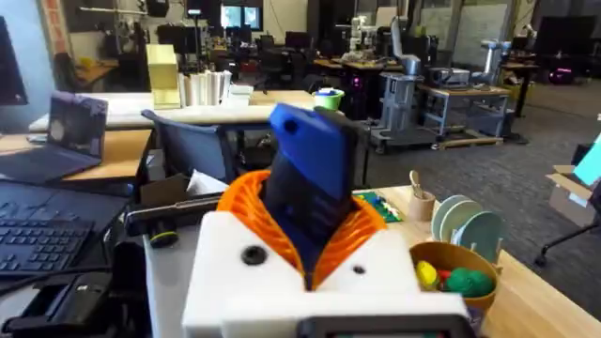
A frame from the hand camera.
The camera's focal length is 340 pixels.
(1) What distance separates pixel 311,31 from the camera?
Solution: 6.51 m
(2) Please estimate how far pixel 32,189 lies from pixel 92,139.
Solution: 0.58 m
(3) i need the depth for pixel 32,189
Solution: 0.79 m
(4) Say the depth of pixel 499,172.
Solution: 3.70 m
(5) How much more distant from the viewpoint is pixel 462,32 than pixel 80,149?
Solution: 4.34 m
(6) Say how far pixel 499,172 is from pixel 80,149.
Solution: 3.79 m
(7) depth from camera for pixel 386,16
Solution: 5.90 m
